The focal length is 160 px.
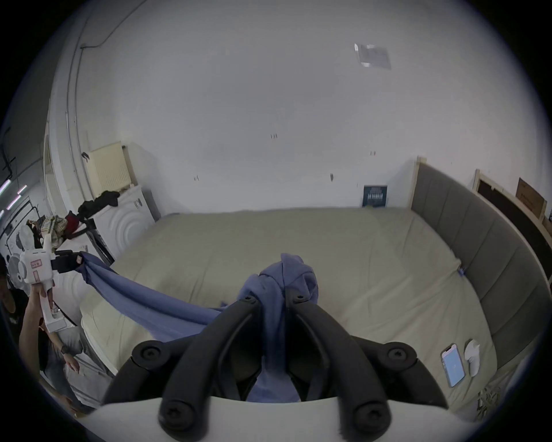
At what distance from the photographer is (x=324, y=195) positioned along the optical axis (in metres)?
1.047

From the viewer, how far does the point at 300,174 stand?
1.005 m

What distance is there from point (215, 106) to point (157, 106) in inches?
22.80

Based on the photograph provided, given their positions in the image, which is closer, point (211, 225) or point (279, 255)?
point (279, 255)

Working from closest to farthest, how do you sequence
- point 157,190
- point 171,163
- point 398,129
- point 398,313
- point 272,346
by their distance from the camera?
1. point 272,346
2. point 398,313
3. point 398,129
4. point 171,163
5. point 157,190

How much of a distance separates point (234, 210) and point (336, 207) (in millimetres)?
755

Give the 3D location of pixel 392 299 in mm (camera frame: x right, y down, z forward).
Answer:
(382, 258, 407)

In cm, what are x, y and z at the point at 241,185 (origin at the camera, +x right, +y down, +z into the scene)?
(-24.6, -25.0, 111.3)

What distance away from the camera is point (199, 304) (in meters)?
0.511

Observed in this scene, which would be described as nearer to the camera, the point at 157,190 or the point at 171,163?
the point at 171,163

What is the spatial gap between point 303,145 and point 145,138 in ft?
4.415

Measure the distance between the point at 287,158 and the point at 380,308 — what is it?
908 millimetres

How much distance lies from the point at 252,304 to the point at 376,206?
1.176 metres

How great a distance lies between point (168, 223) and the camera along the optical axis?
1124 millimetres

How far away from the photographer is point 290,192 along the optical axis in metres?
1.076

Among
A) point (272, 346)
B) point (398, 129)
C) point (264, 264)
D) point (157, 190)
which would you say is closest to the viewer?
point (272, 346)

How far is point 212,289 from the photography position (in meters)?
0.564

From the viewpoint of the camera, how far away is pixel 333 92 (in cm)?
70.6

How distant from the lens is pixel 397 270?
492 millimetres

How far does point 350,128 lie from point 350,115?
84mm

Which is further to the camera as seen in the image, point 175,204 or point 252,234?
point 175,204

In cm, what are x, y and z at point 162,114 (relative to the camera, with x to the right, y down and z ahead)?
(-88.8, -83.1, 88.7)

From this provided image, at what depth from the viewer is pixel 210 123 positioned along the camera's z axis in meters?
0.906
